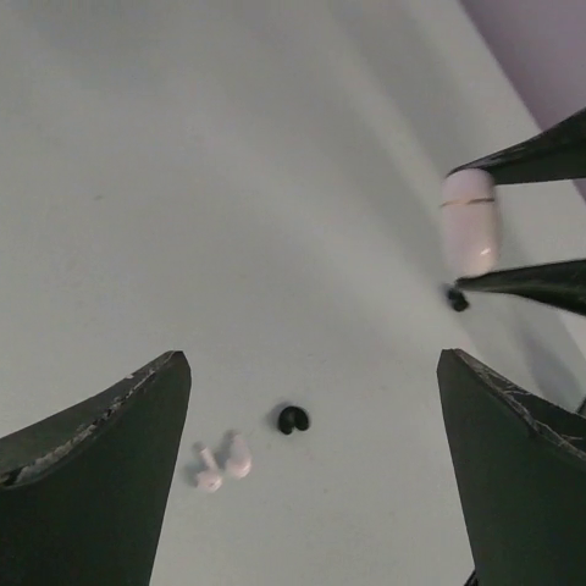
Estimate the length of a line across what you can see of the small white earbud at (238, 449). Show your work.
Physical size ≈ 3.2 cm
Edge pixels: (238, 434), (238, 477)
Size in pixels = 477 - 434 = 43 px
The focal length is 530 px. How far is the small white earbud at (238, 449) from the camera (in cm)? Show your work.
Distance from the camera = focal length × physical size / size in pixels = 530 × 3.2 / 43 = 39.4 cm
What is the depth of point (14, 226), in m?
0.369
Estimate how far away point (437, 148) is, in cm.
61.5
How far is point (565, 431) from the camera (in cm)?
8.9
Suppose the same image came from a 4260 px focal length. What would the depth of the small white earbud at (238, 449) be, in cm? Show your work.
Distance from the camera = focal length × physical size / size in pixels = 4260 × 3.2 / 43 = 317.0 cm
